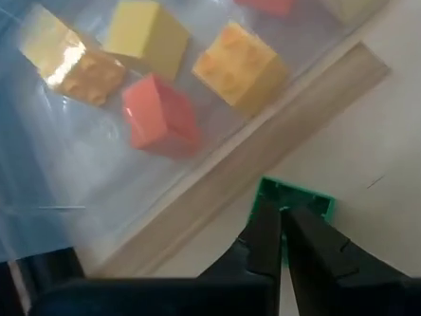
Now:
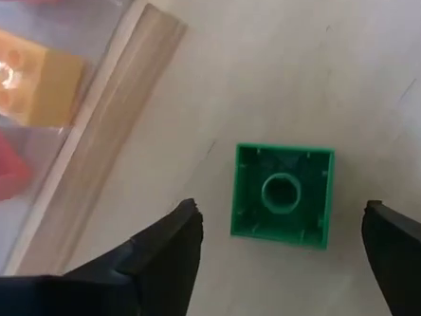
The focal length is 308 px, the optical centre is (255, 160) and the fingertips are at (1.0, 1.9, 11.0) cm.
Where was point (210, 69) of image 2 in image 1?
[399, 113]
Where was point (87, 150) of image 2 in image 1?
[256, 145]
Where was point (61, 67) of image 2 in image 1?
[273, 71]
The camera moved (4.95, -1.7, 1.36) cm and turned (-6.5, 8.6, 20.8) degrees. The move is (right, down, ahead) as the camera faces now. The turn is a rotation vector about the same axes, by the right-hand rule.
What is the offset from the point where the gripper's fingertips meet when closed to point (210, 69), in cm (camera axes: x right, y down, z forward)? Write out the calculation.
In image 1: (399, 113)
Lens distortion: small
With the camera's turn undone = (399, 113) rotated by (6.5, -8.6, -20.8) degrees = (319, 41)
Parallax in x = 319 − 210 = 109 px
Pixels from centre = 319 − 255 = 64 px
Depth = (focal length × move right − pixels from centre × move ahead) / parallax = (308 × 4.95 − 64 × 1.36) / 109 = (1524.6 − 87.04) / 109 = 1437.56 / 109 = 13.2 cm
Right of the camera = (x − centre x) × depth / focal length = (210 − 255) × 13.2 / 308 = -1.9 cm
Down from the camera = (y − centre y) × depth / focal length = (69 − 160) × 13.2 / 308 = -3.9 cm
From the fingertips = (right, down, depth) − fingertips = (-1.9, -3.9, 13.2) − (1.0, 1.9, 11.0) = (-2.9, -5.8, 2.2) cm
Between the fingers? no
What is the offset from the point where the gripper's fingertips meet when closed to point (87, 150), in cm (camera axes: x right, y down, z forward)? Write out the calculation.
In image 1: (256, 145)
Lens distortion: small
With the camera's turn undone = (256, 145) rotated by (6.5, -8.6, -20.8) degrees = (198, 119)
Parallax in x = 198 − 87 = 111 px
Pixels from centre = 198 − 255 = -57 px
Depth = (focal length × move right − pixels from centre × move ahead) / parallax = (308 × 4.95 − (-57) × 1.36) / 111 = (1524.6 − (-77.52)) / 111 = 1602.12 / 111 = 14.4 cm
Right of the camera = (x − centre x) × depth / focal length = (87 − 255) × 14.4 / 308 = -7.9 cm
Down from the camera = (y − centre y) × depth / focal length = (150 − 160) × 14.4 / 308 = -0.5 cm
From the fingertips = (right, down, depth) − fingertips = (-7.9, -0.5, 14.4) − (1.0, 1.9, 11.0) = (-8.9, -2.4, 3.4) cm
Between the fingers? no
